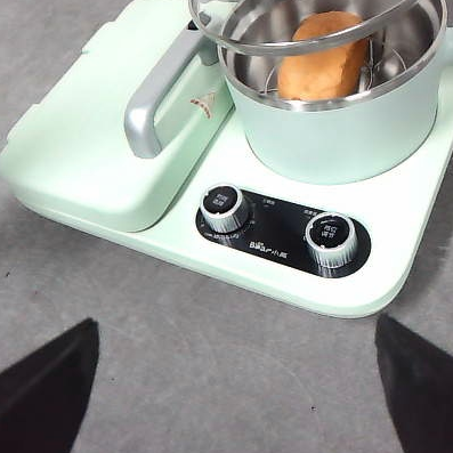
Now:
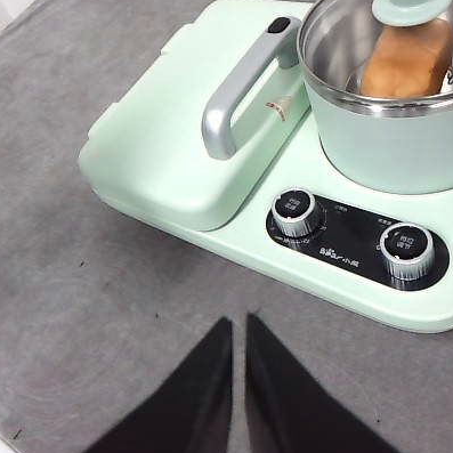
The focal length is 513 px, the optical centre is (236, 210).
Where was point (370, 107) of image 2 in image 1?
[290, 102]
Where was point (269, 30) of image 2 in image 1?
[189, 27]
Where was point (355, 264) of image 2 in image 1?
[283, 255]
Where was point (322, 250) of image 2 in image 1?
[251, 244]
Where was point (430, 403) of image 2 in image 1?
[361, 385]
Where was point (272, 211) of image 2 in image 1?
[200, 208]
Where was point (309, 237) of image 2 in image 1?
[239, 232]
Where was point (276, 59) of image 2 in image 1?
[198, 56]
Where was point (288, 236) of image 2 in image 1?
[217, 232]
